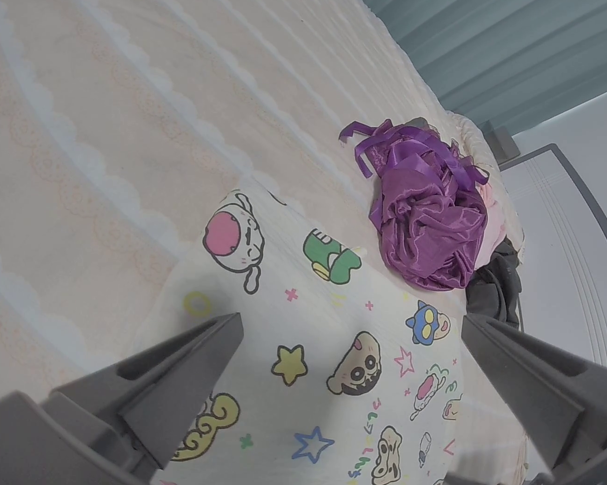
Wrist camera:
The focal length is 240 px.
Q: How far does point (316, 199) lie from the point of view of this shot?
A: 21.7 cm
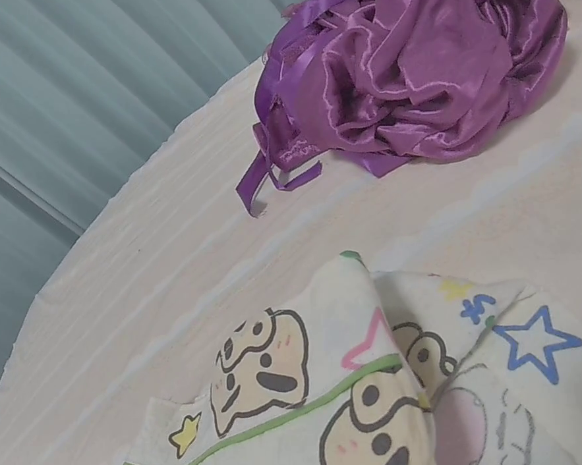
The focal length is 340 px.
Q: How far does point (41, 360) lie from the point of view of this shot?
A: 49.3 cm
